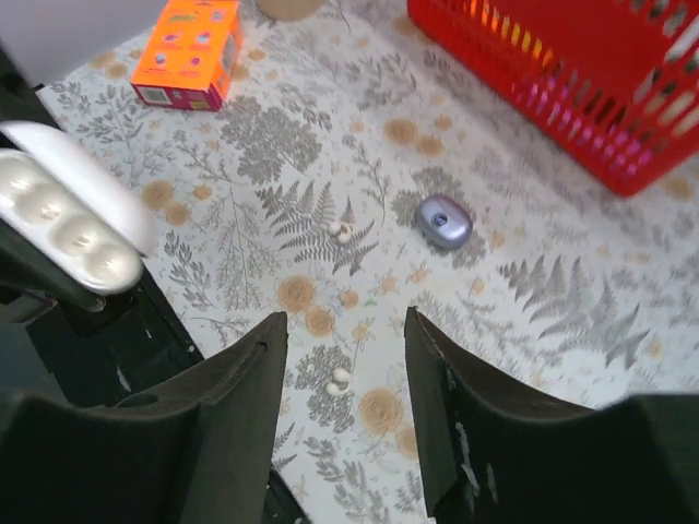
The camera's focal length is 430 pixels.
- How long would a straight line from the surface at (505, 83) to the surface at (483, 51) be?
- ~0.046m
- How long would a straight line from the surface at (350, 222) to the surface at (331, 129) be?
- ~0.131m
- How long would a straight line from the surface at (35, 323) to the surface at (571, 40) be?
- ~0.613m
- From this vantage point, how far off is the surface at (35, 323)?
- ~0.461m
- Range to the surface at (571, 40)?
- ~0.390m
